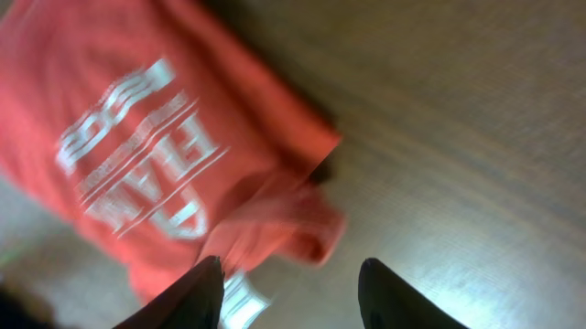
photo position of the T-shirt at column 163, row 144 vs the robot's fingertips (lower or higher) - Higher.
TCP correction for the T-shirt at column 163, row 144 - 7.3 cm to the left, 1.0 cm up.
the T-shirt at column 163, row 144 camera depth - 17.0 cm.
